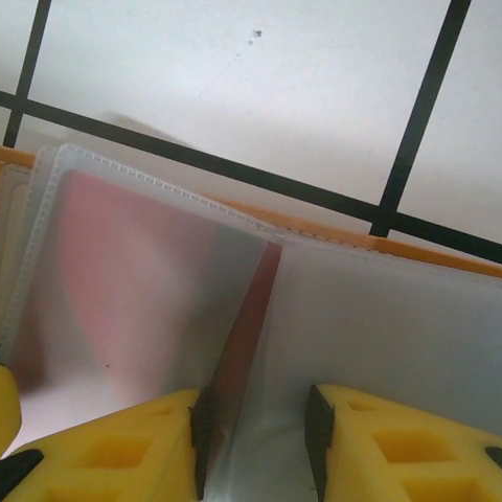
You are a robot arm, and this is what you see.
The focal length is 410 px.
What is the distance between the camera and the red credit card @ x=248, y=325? 88mm
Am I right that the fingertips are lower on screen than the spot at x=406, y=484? No
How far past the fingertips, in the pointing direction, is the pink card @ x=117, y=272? 13mm
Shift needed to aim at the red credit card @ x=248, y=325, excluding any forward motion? Left 3mm and up 20mm
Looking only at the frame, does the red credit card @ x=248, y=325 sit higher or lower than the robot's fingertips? Higher
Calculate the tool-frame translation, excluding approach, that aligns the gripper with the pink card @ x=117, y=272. Left 32mm and up 28mm
